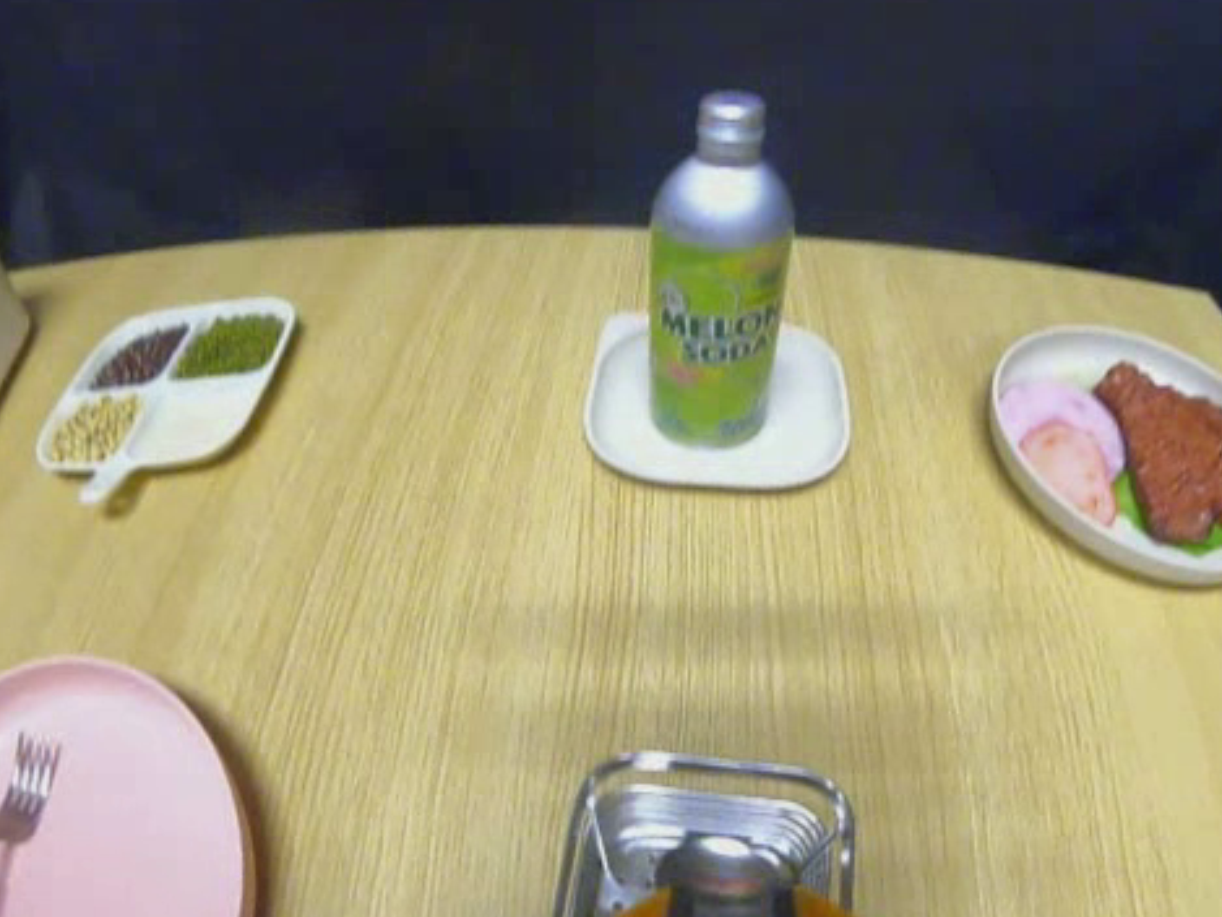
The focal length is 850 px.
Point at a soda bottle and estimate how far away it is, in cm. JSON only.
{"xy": [723, 277], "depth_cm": 33.4}
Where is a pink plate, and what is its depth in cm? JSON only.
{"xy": [123, 902], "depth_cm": 24.8}
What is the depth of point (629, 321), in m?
0.487
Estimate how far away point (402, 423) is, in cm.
44.0
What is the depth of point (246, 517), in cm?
38.9
